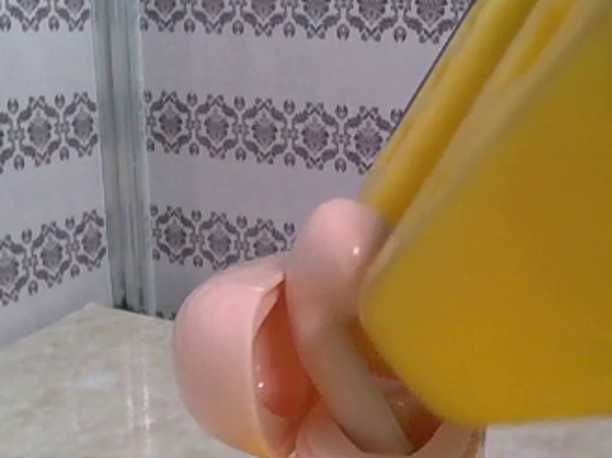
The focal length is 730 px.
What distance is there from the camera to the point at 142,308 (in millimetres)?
912

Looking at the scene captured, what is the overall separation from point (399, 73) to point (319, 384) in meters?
0.659

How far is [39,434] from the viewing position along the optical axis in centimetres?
59.4

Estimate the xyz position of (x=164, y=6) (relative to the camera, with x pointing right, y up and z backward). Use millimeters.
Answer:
(-151, 240, -812)

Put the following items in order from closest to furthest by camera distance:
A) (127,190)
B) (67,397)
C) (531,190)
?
(531,190) < (67,397) < (127,190)

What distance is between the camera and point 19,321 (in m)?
0.785

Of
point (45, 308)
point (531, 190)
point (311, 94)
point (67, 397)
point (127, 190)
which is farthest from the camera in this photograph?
point (127, 190)

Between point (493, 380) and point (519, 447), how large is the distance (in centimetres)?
55.5

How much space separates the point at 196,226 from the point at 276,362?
79.4 centimetres

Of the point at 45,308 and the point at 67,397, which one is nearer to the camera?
the point at 67,397

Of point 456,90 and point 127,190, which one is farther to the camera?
point 127,190

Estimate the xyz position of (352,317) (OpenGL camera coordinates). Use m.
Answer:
(0.005, -0.009, -0.076)

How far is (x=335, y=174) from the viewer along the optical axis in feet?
2.519

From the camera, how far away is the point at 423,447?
7.6 cm

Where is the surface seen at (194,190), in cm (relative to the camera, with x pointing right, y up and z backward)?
(-12.6, 4.3, -85.5)

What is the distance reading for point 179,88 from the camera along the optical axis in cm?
83.0

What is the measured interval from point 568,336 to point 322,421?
37mm

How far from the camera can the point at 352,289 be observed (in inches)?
2.94

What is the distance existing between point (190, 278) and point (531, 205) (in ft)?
2.797

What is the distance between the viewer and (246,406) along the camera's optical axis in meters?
0.078

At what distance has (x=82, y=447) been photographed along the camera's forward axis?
0.575m

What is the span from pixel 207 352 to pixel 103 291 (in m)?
0.846

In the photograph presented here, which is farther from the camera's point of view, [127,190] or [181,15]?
[127,190]
